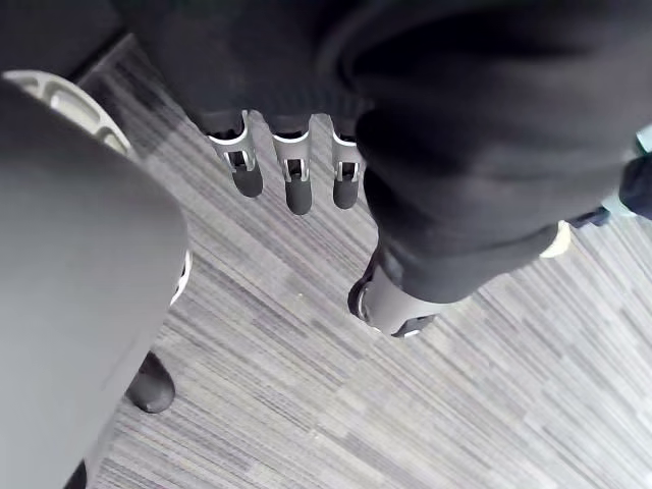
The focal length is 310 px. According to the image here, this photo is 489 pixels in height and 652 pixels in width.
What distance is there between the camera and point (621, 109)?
0.160ft

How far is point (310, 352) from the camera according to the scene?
0.607 metres

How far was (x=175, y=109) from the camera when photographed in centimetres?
49.7

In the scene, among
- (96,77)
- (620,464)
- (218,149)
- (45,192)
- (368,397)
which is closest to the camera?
(45,192)

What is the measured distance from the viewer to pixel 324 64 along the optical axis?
0.066m

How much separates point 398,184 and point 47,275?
2.73 inches

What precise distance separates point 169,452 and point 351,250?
48.6 centimetres

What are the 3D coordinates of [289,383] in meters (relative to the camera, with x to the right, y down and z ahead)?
(-0.085, 0.242, 0.599)

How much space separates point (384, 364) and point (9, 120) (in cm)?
67.5

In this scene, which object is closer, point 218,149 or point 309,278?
point 218,149

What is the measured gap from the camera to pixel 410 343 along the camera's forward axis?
0.682 meters

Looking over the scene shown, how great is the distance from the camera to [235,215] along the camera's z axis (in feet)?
1.793

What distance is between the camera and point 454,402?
28.94 inches

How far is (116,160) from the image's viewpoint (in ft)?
0.303

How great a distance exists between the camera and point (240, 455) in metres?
0.581

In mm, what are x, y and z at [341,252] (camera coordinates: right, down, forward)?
(15, -12, 611)

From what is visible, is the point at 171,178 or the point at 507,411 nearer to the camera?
the point at 171,178

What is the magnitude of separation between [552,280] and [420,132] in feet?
3.070

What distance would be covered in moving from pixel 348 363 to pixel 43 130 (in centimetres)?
62.3

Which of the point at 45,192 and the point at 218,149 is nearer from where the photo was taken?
the point at 45,192

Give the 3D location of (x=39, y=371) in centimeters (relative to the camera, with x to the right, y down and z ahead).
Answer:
(-4.9, 1.9, 5.1)

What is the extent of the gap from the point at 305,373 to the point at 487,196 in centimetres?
60.1

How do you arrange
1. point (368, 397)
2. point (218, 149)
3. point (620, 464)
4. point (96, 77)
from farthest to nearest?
point (620, 464) > point (368, 397) > point (96, 77) > point (218, 149)
